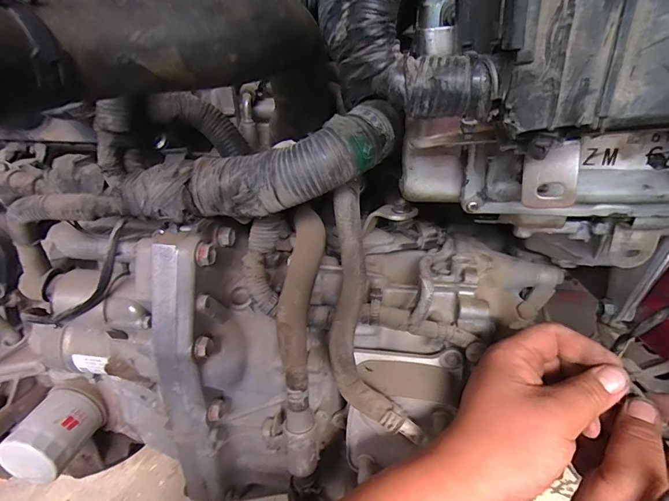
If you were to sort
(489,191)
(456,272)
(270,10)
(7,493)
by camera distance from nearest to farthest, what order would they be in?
(270,10)
(489,191)
(456,272)
(7,493)

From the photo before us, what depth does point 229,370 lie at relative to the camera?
34.8cm

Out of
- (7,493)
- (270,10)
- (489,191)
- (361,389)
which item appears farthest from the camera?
(7,493)

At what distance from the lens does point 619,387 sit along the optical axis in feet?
0.862

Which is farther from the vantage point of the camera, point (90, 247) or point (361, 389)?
point (90, 247)

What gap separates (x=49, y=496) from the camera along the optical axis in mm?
1018

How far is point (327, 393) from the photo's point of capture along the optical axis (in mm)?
396

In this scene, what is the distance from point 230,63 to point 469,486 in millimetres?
281

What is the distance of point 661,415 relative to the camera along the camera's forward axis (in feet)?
0.924

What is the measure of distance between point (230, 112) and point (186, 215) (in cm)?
13.9

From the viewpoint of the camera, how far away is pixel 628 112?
5.72 inches

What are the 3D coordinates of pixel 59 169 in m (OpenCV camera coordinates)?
(-0.216, -0.064, 0.306)

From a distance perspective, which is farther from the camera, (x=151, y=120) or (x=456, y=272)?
(x=456, y=272)

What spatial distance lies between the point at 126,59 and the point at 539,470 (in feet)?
1.026

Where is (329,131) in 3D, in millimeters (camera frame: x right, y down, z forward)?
(-4, -77, 252)

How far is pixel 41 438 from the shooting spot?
1.249 ft

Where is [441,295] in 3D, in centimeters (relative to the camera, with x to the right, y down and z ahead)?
(10.6, 4.5, 38.5)

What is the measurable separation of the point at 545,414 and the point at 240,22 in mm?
281

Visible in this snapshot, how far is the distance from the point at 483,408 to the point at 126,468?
3.947 feet

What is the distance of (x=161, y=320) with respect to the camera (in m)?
0.319

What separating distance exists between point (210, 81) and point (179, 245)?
16.0cm

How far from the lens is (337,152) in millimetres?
248
